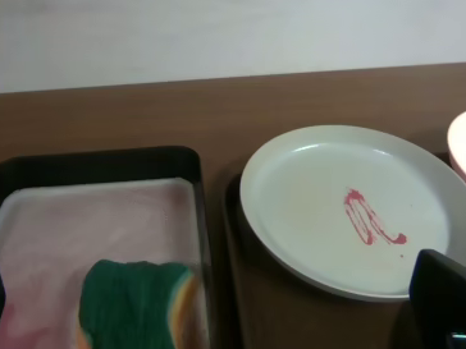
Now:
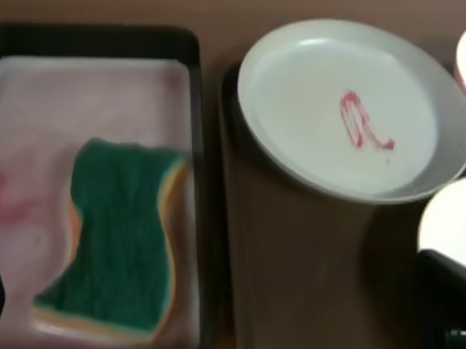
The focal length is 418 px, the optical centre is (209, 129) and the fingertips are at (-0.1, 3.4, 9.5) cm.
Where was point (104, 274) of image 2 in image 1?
out of view
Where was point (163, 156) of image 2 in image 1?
[171, 271]
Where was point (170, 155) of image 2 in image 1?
[179, 269]
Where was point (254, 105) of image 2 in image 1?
[259, 213]
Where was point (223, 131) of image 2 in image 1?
[230, 241]
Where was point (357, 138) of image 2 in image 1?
[367, 235]
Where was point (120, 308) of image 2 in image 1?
out of view
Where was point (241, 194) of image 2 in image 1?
[254, 305]
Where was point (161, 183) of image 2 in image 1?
[171, 299]
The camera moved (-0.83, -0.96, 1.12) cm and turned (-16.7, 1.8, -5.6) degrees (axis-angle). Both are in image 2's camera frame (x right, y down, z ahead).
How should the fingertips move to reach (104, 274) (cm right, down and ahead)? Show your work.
In image 1: out of view, so can't triangulate
Depth ≈ 21.8 cm
Right of the camera = (x − centre x) × depth ÷ focal length = (104 − 209) × 21.8 ÷ 418 = -5.5 cm
Down from the camera = (y − centre y) × depth ÷ focal length = (274 − 129) × 21.8 ÷ 418 = 7.6 cm
Offset = (right, down, depth) − fingertips = (-5.5, 7.6, 21.8) − (-0.1, 3.4, 9.5) = (-5.4, 4.2, 12.3) cm
Would closing now pinch that exact spot? no
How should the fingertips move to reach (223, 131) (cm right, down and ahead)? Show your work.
In image 1: (230, 241)
Lens distortion: small, but the shift is too small to rely on once the turn is undone
Depth ≈ 32.6 cm
Right of the camera = (x − centre x) × depth ÷ focal length = (223 − 209) × 32.6 ÷ 418 = 1.1 cm
Down from the camera = (y − centre y) × depth ÷ focal length = (131 − 129) × 32.6 ÷ 418 = 0.2 cm
Offset = (right, down, depth) − fingertips = (1.1, 0.2, 32.6) − (-0.1, 3.4, 9.5) = (1.2, -3.2, 23.1) cm
Would closing now pinch that exact spot? no
